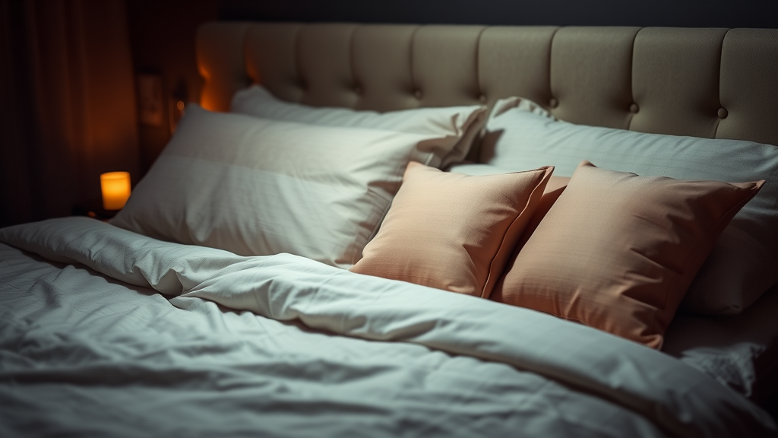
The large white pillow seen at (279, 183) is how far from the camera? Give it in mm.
2222 mm.
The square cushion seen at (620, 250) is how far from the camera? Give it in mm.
1797 mm.
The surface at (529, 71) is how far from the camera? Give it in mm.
2339 mm.
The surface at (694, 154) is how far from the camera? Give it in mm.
1983 mm.
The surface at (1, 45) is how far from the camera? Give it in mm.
2844 mm.
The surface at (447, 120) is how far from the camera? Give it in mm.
2314 mm.
